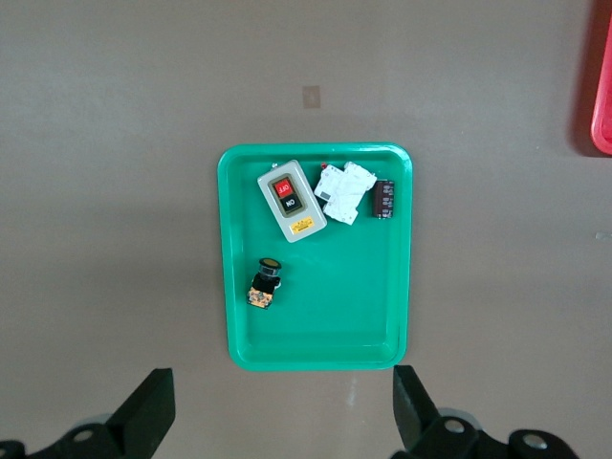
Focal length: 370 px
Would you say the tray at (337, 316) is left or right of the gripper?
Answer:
Right.
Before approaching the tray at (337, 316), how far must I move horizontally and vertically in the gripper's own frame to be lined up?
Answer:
Right: 5.3 cm; down: 9.9 cm.
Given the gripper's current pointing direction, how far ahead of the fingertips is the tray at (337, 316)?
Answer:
39.7 cm.
